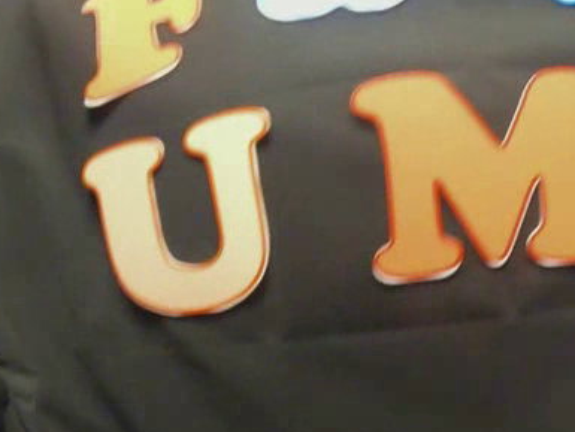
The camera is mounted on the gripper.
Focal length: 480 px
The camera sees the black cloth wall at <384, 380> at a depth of 646 mm.
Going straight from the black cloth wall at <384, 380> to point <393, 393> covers 28 mm.
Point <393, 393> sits 642 mm from the camera.
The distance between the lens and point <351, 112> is 664 mm.
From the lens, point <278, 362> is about 689 mm away.
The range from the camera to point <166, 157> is 736 mm.
